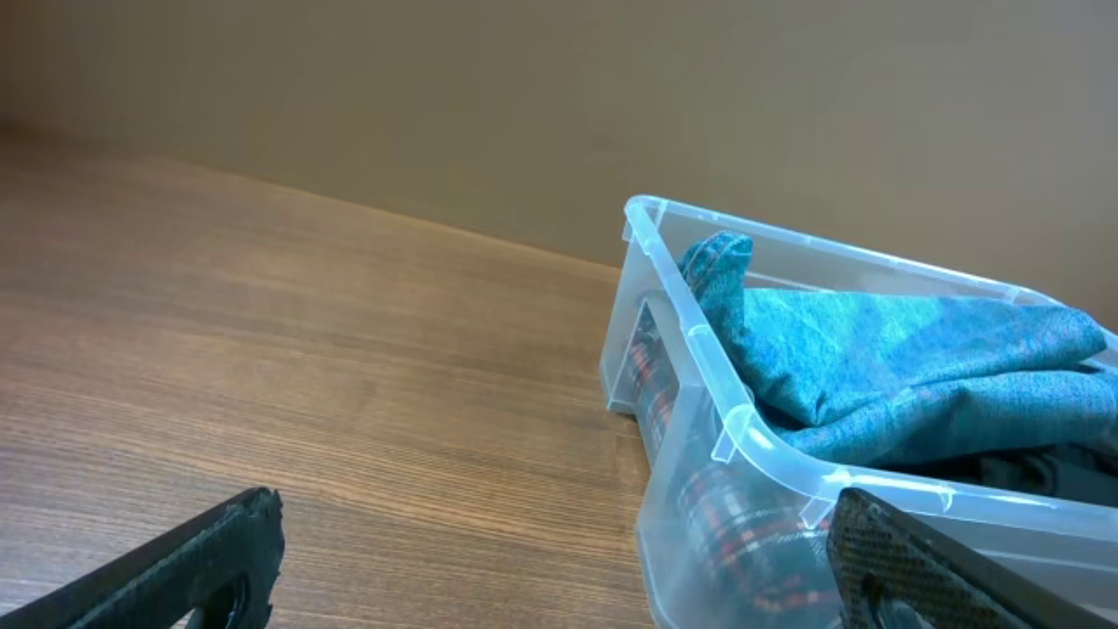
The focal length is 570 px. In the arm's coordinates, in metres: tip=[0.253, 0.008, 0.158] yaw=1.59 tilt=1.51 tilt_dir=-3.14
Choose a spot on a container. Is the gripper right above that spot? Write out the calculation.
Container: pixel (736, 575)
Spot straight below the gripper: below the picture
Gap right in the picture ~ 0.102 m
Gap up in the picture ~ 0.080 m
Picture right, in the arm's axes = (cos(yaw), sin(yaw)) = (cos(1.59), sin(1.59)) = (-0.019, 1.000)
Picture up, in the arm's axes = (-sin(yaw), cos(yaw)) = (-1.000, -0.019)
Move = gap right * picture right + gap up * picture up = 0.102 * (-0.019, 1.000) + 0.080 * (-1.000, -0.019) = (-0.082, 0.100) m
Goal = tip + move = (0.253, 0.008) + (-0.082, 0.100) = (0.171, 0.108) m
Length of the move = sqrt((-0.082)**2 + 0.100**2) = 0.129 m
Lined up (within 0.02 m)? 0.129 >= 0.02, so no
